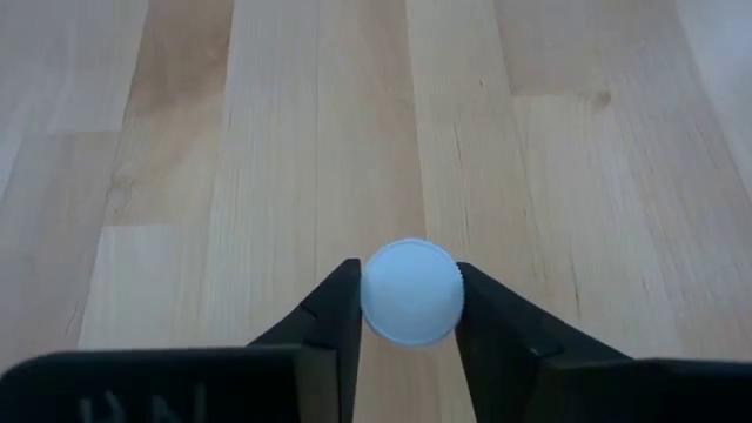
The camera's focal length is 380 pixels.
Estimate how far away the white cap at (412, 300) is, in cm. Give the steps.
Actual size ≈ 2.6 cm
Edges: (412, 239), (412, 346)
Apparent size = 346 - 239 = 107 px
Distance from the camera = focal length * actual size / apparent size = 380 * 2.6 / 107 = 9.2 cm
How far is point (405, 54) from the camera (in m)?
0.194
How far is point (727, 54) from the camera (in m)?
0.190
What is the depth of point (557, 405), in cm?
5.2
